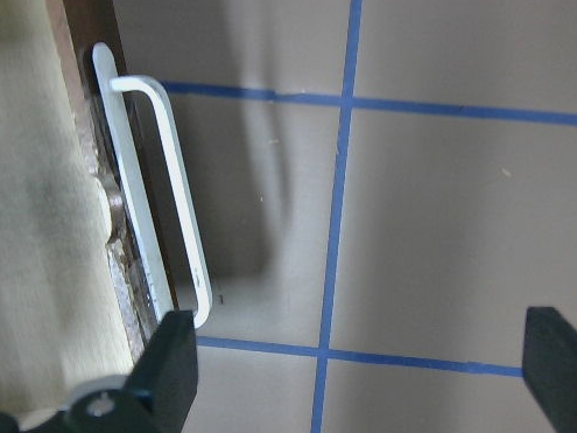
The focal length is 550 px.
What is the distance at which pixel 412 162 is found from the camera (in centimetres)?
47.2

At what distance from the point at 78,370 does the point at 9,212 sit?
0.488ft

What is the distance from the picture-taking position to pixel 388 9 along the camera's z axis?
0.442m

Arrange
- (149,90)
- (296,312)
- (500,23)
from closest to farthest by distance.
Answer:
(149,90) < (500,23) < (296,312)

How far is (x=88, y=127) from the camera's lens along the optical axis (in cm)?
32.9

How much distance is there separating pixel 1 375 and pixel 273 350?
24.2 cm

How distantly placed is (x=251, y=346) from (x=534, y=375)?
0.417 m

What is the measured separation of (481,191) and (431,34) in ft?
0.468

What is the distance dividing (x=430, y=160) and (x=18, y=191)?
1.141 ft

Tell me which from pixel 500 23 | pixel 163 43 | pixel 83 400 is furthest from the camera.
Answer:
pixel 163 43

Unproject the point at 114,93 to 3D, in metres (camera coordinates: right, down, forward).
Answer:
(-0.108, -0.077, 0.345)

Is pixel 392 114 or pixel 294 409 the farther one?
pixel 294 409

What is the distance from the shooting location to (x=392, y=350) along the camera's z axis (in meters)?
0.519

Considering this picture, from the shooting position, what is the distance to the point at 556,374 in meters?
0.123

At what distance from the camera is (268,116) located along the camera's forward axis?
1.564 feet

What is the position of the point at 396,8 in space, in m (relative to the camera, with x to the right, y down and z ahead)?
(0.090, -0.173, 0.441)

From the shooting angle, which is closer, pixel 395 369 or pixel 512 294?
pixel 512 294

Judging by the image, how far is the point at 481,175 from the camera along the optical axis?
46.8 centimetres

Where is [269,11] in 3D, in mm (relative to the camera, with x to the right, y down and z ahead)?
(-16, -173, 454)

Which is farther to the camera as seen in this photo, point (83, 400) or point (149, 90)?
point (149, 90)

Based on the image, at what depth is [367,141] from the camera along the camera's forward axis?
1.549ft

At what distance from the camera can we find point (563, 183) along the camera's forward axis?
0.461 m

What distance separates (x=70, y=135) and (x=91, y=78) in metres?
0.127
